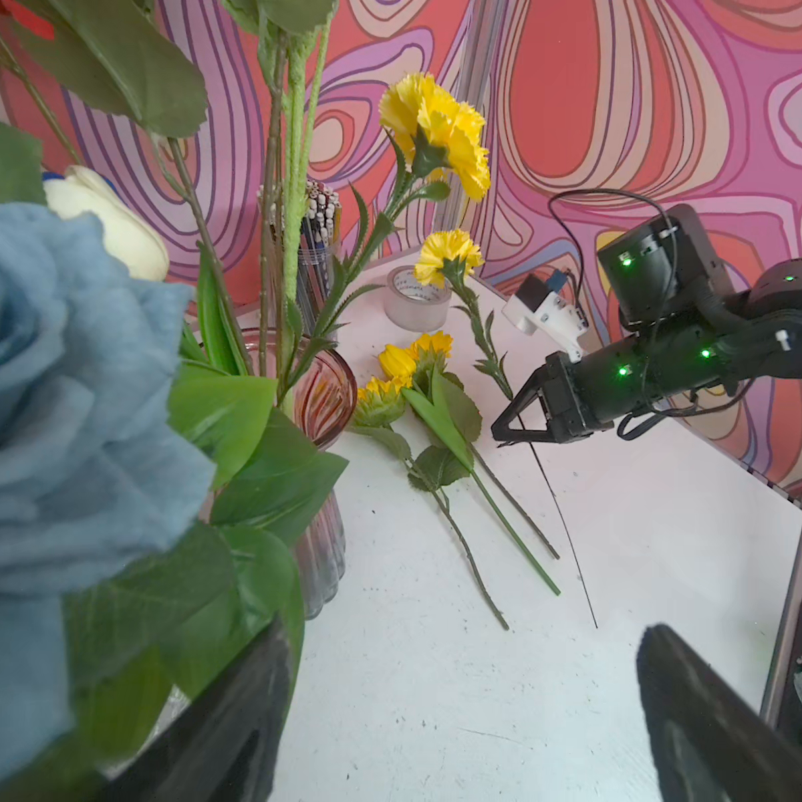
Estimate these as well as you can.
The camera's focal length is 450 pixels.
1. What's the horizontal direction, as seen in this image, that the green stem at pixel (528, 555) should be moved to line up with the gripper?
left
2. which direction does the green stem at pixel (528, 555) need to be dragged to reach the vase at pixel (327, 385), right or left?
left
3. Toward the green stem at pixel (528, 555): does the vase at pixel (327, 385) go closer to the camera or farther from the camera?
farther
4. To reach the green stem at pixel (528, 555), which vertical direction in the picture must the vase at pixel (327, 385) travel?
down
